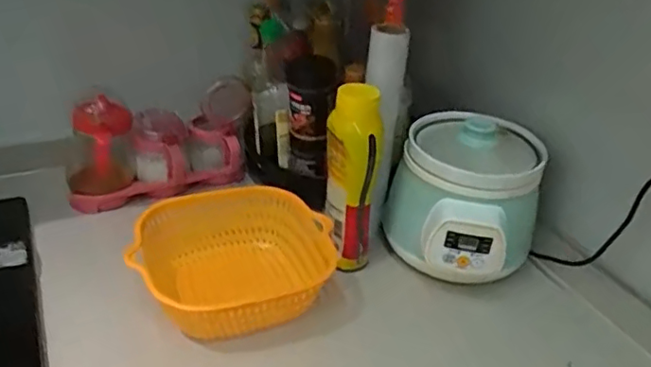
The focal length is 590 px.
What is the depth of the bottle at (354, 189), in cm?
77.4
